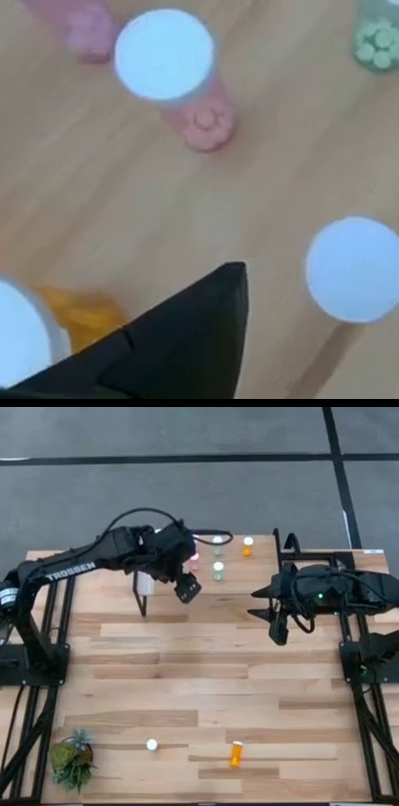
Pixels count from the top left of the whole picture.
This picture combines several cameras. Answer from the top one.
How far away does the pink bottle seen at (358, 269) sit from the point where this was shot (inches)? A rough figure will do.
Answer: 5
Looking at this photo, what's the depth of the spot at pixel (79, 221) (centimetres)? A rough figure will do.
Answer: 21
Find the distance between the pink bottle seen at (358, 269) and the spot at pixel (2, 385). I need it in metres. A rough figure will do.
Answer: 0.09
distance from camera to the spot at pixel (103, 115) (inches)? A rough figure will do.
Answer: 8
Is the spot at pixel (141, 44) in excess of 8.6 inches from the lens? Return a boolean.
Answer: False
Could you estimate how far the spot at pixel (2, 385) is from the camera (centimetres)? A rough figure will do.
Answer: 13
